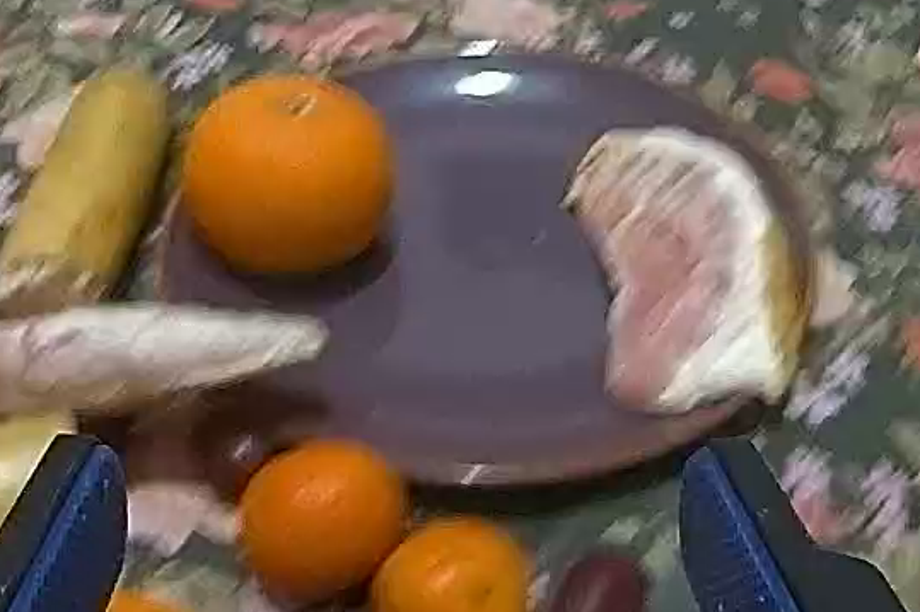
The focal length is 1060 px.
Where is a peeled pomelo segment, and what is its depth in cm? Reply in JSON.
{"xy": [705, 312], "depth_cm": 26.6}
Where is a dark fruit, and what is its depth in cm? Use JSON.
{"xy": [601, 599], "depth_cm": 21.3}
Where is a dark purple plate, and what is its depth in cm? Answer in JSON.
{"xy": [470, 329], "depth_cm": 29.9}
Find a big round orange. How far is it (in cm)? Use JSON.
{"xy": [289, 167], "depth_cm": 29.6}
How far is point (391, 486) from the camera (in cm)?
22.4
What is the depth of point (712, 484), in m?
0.10
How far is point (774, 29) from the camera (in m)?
0.44
